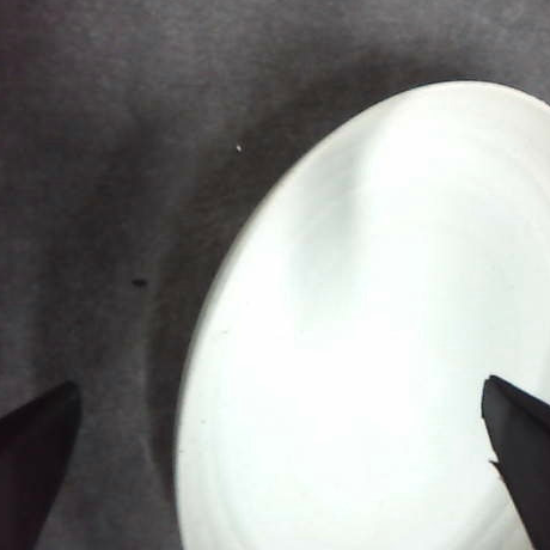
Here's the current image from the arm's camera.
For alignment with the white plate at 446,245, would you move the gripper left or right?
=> right
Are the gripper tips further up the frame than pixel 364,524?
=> yes
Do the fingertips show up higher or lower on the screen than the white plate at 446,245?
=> lower
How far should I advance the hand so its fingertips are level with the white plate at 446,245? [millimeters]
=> 86
